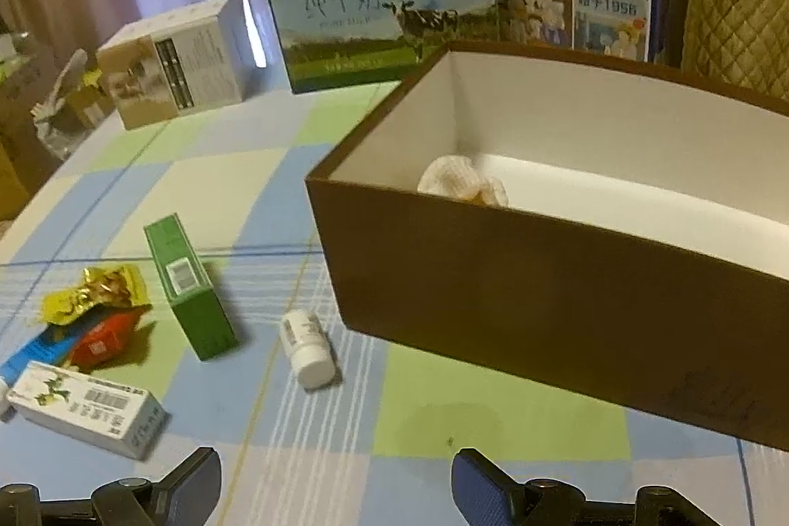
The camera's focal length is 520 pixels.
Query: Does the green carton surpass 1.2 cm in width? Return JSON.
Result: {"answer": true}
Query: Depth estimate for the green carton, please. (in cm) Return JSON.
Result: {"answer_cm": 32.9}
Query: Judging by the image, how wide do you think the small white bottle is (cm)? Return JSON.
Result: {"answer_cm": 2.6}
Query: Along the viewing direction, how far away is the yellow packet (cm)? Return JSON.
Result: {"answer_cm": 41.0}
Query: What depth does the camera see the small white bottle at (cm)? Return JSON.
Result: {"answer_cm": 31.8}
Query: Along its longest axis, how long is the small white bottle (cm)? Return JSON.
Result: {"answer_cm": 5.2}
